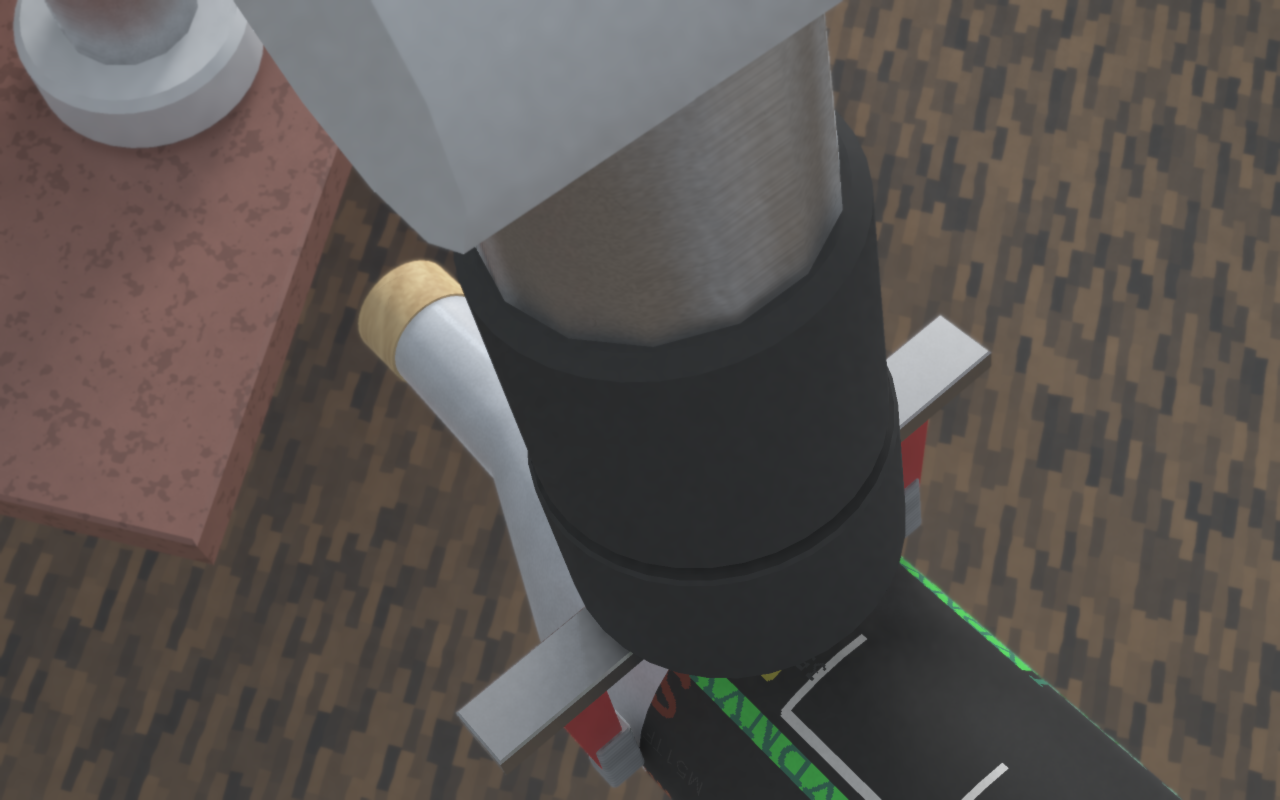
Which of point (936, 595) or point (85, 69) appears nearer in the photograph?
point (936, 595)

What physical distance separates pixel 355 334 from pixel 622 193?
123.9 centimetres

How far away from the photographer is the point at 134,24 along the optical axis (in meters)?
0.657

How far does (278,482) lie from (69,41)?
2.395 feet

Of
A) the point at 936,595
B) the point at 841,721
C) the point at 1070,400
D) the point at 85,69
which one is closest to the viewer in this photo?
the point at 841,721

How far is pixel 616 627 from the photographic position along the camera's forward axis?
0.315m

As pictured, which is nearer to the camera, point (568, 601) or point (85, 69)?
point (568, 601)

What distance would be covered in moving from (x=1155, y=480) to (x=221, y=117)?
92.0cm

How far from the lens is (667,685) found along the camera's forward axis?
13.90 inches

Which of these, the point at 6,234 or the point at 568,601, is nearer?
the point at 568,601

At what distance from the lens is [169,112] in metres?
0.681

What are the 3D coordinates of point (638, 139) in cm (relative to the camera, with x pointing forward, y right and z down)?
(20.5, 0.0, -3.2)

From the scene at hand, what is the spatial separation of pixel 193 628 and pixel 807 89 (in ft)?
3.932

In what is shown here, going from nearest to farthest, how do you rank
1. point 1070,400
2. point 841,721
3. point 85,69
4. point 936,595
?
point 841,721 → point 936,595 → point 85,69 → point 1070,400

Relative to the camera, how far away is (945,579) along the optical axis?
1342mm

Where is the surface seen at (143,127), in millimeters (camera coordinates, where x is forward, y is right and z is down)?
(686, -206, -113)

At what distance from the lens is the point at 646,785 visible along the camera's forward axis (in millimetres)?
1284

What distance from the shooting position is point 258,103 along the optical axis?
28.04 inches

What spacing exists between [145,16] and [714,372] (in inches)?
19.26

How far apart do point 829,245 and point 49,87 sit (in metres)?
0.522

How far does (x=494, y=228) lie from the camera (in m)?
0.193

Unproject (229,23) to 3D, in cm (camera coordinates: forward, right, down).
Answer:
(68.6, -17.0, -15.6)

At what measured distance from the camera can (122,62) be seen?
67.7 centimetres
